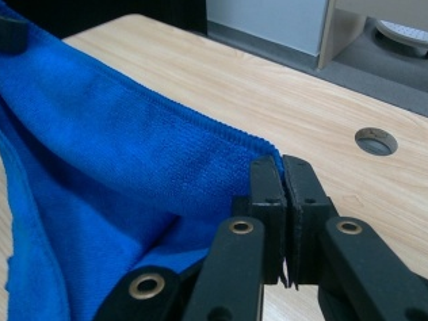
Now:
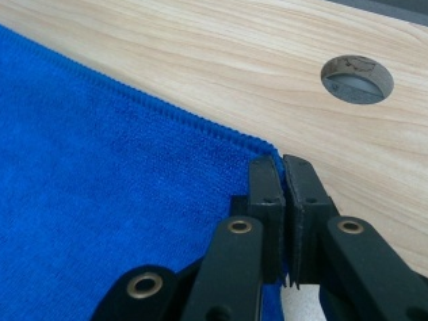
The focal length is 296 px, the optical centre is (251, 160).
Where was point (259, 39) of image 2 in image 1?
[318, 113]
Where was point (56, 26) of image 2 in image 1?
[196, 92]
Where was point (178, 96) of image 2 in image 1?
[272, 139]
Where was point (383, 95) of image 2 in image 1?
[391, 152]
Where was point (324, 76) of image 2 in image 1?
[356, 138]
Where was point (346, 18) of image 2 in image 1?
[371, 105]
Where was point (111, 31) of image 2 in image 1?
[229, 98]
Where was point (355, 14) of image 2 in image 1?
[377, 103]
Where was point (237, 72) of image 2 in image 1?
[306, 130]
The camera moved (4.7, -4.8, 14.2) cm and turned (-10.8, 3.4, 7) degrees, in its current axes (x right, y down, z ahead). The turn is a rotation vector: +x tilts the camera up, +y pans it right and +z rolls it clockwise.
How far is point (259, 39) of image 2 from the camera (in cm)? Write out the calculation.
Same point in image 1: (318, 113)
Lens distortion: small
Corrected for the turn = (318, 113) rotated by (10.8, -3.4, -7) degrees = (293, 47)
Parallax in x = 293 - 259 = 34 px
Pixels from centre = 293 - 251 = 42 px
Depth = (focal length * move right - pixels from centre * move ahead) / parallax = (296 * 4.7 - 42 * 14.2) / 34 = (1391.2 - 596.4) / 34 = 794.8 / 34 = 23.4 cm
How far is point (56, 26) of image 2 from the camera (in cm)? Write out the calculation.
Same point in image 1: (196, 92)
Lens distortion: small
Corrected for the turn = (196, 92) rotated by (10.8, -3.4, -7) degrees = (161, 38)
Parallax in x = 161 - 56 = 105 px
Pixels from centre = 161 - 251 = -90 px
Depth = (focal length * move right - pixels from centre * move ahead) / parallax = (296 * 4.7 - (-90) * 14.2) / 105 = (1391.2 - (-1278)) / 105 = 2669.2 / 105 = 25.4 cm
